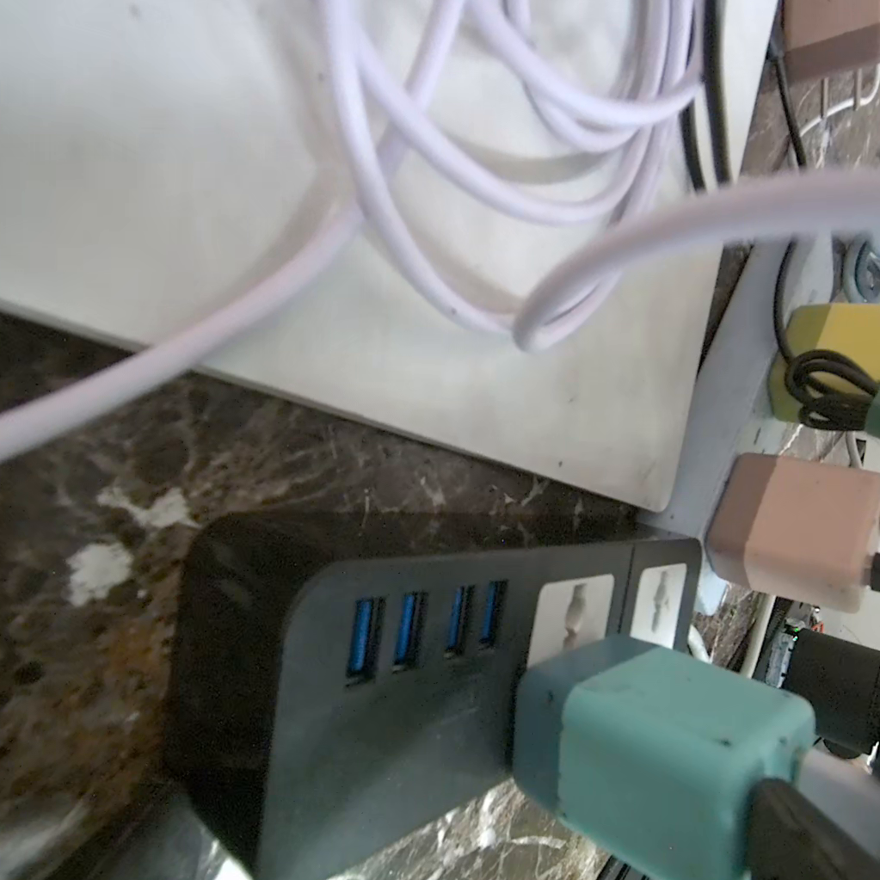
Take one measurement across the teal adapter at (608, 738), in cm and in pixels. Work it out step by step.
True span ≈ 4.3 cm
Endpoints: (517, 698), (749, 800)
Span in the image = √((749 − 517)² + (800 − 698)²) = 253 px
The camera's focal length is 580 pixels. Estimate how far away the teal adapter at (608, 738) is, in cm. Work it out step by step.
Distance = focal length × true span / span in the image = 580 × 4.3 / 253 = 9.9 cm
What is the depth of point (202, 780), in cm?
8.8
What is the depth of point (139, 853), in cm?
8.0
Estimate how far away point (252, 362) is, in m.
0.084
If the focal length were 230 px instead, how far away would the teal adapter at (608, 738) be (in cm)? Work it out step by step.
Distance = focal length × true span / span in the image = 230 × 4.3 / 253 = 3.9 cm
